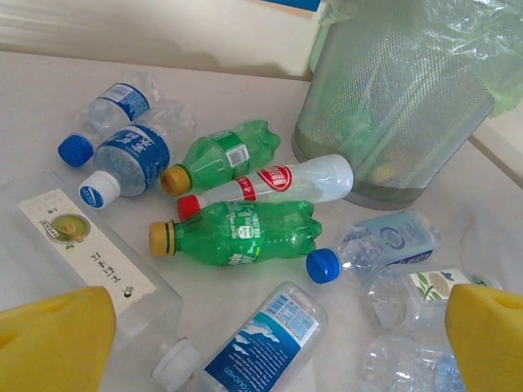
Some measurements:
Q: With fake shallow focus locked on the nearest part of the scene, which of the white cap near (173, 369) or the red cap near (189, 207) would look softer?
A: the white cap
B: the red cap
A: B: the red cap
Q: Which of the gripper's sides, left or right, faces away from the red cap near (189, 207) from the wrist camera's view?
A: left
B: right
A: B: right
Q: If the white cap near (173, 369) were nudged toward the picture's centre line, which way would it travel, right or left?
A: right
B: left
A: A: right
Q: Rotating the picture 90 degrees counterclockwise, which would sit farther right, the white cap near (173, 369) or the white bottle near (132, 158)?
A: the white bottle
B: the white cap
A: B: the white cap
